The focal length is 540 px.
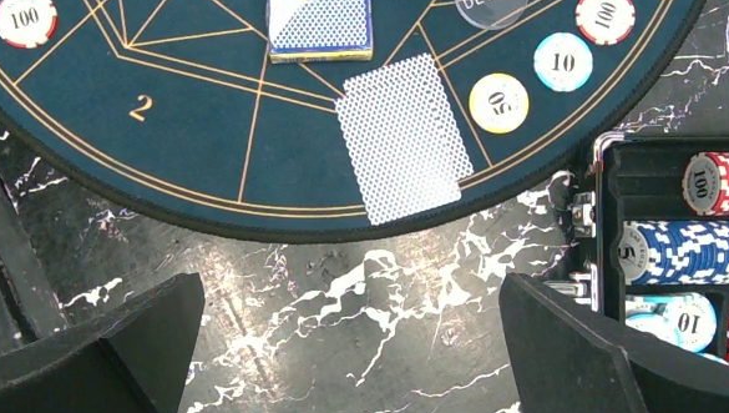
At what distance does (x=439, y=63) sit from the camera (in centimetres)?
36.4

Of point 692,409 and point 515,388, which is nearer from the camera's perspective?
point 692,409

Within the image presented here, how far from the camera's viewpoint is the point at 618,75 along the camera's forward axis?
368 mm

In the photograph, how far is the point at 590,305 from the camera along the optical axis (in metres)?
0.33

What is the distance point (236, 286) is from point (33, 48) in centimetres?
20.7

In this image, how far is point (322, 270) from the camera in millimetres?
360

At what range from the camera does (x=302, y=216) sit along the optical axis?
0.36 m

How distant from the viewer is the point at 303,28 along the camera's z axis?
0.34m

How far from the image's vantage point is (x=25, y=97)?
13.87 inches

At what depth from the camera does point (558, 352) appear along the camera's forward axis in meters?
0.11

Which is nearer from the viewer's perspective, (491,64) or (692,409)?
(692,409)

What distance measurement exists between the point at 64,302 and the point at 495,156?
0.992 ft

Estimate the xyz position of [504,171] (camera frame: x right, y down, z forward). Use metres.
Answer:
(0.093, -0.023, 0.362)

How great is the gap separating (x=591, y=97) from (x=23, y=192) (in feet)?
1.27

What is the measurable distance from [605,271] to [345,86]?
7.95 inches

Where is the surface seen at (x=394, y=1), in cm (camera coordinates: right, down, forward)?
(2.0, -13.7, 36.5)

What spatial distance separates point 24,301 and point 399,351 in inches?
9.96

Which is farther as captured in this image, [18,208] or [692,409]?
[18,208]

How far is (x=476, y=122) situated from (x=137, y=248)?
240 mm

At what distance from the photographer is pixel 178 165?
0.35m

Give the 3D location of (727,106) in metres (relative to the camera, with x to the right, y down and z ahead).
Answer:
(0.252, -0.069, 0.376)
